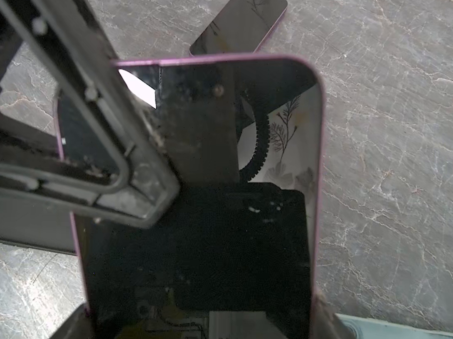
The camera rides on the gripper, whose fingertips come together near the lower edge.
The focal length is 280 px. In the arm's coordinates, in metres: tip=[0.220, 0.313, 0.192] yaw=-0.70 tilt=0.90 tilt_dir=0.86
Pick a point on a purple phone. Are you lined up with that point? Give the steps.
Purple phone: pixel (237, 30)
Going straight down, the gripper lands at: (196, 320)
Offset right in the picture ≈ 0.056 m
Offset up in the picture ≈ 0.302 m
Picture right, in the arm's axes = (cos(yaw), sin(yaw)) = (cos(-0.70), sin(-0.70)) = (0.765, -0.644)
Picture up, in the arm's axes = (-sin(yaw), cos(yaw)) = (0.644, 0.765)
Move = offset right × picture right + offset up × picture up = 0.056 × (0.765, -0.644) + 0.302 × (0.644, 0.765) = (0.237, 0.195) m
New position = tip + move = (0.220, 0.313) + (0.237, 0.195) = (0.457, 0.508) m
Length of the move = √(0.237² + 0.195²) = 0.307 m
Lined up (within 0.02 m)? 0.307 ≥ 0.02, so no
